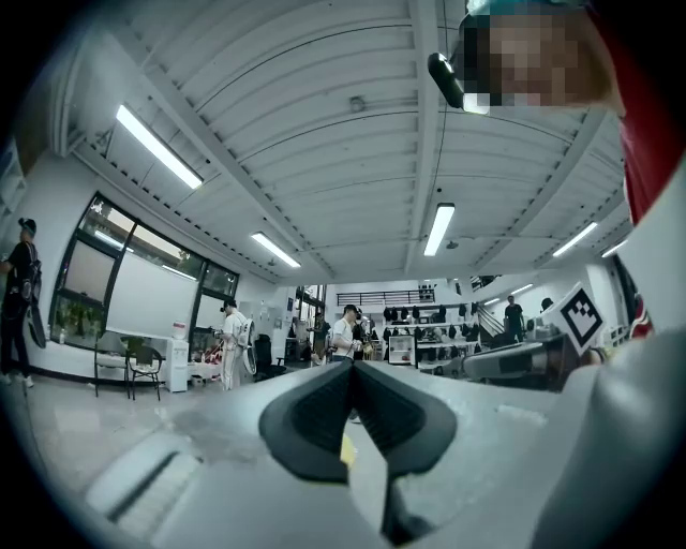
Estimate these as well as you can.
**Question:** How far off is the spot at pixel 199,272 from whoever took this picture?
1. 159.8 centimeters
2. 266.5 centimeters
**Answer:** 2.

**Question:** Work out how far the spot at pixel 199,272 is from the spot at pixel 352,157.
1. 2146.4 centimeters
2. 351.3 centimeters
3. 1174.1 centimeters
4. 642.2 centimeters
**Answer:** 2.

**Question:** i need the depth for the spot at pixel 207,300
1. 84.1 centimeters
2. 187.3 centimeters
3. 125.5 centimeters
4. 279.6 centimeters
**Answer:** 4.

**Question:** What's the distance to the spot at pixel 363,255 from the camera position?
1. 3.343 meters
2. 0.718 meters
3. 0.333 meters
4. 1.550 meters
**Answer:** 1.

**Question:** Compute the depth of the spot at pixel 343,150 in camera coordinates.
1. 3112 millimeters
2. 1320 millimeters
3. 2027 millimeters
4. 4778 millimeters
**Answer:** 2.

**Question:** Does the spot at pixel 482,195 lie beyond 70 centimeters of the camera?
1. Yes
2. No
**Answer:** 1.

